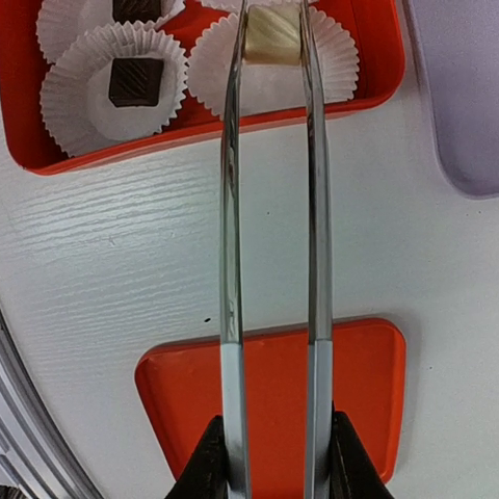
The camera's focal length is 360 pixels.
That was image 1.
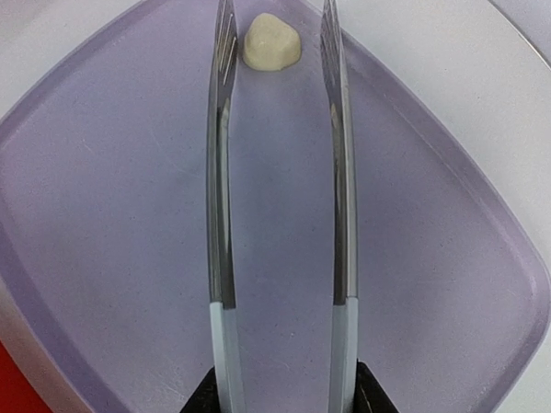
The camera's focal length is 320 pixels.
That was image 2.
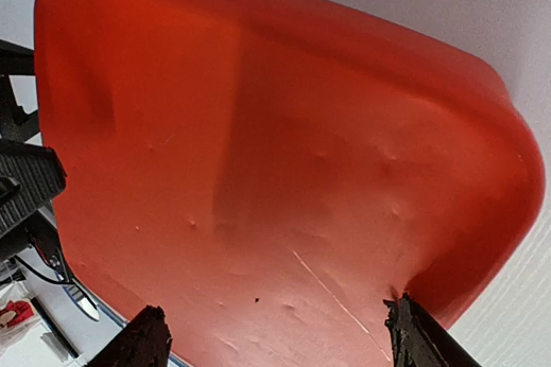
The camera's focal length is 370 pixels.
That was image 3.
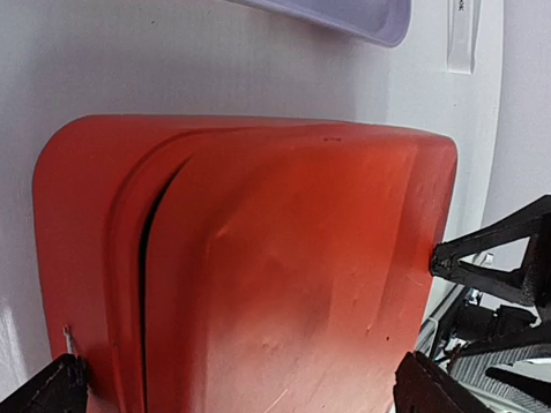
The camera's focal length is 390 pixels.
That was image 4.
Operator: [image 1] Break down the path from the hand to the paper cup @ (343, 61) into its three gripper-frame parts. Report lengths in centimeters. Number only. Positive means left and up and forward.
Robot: -3.5, 10.1, 12.6
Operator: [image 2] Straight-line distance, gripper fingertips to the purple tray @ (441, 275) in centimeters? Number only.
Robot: 9.7
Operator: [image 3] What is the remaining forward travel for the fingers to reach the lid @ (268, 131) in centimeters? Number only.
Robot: 2.2
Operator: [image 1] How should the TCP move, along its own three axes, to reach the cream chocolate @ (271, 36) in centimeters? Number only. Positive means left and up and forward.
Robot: 0.1, 10.9, 9.3
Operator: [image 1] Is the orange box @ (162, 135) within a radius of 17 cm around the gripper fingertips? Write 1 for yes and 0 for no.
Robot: 1
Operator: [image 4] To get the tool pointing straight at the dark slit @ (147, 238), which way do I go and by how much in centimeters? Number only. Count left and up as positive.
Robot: 1.7, 4.8
